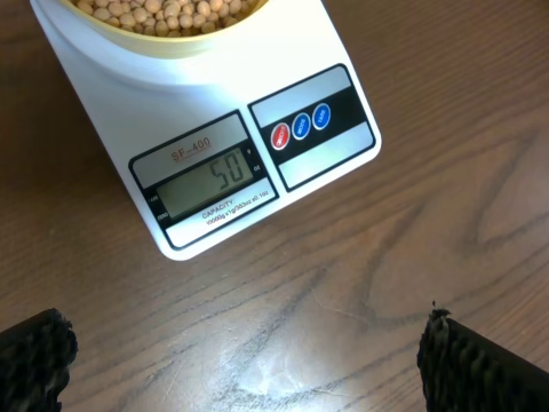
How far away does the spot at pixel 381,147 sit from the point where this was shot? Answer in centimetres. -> 25.5 cm
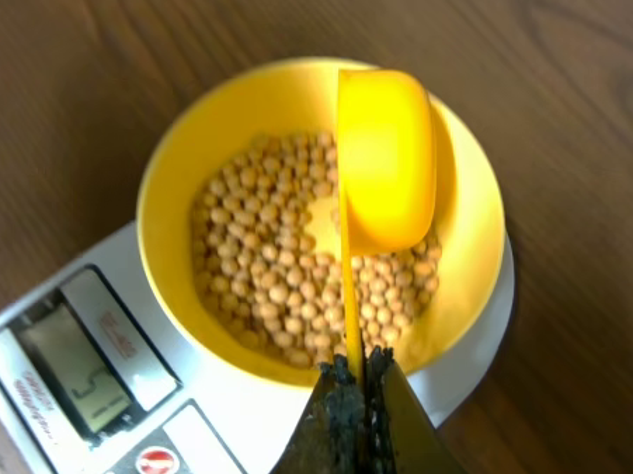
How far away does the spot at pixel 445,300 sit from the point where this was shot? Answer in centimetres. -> 16.6 cm
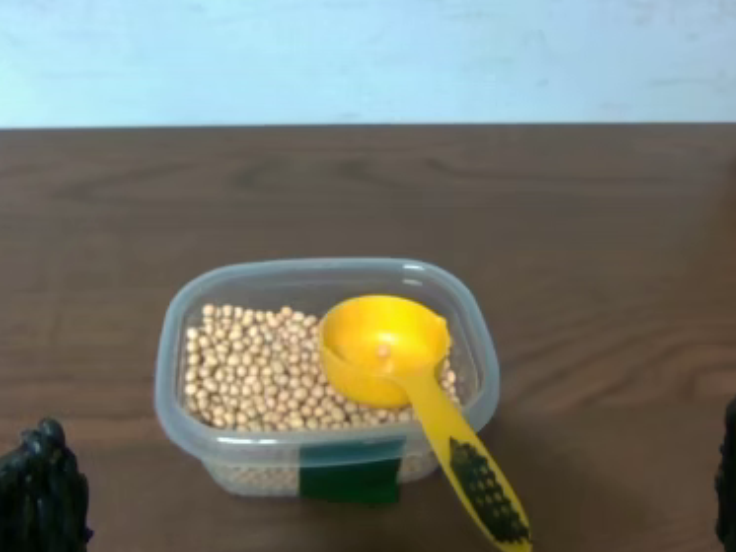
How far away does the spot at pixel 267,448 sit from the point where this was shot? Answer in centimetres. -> 26.7 cm
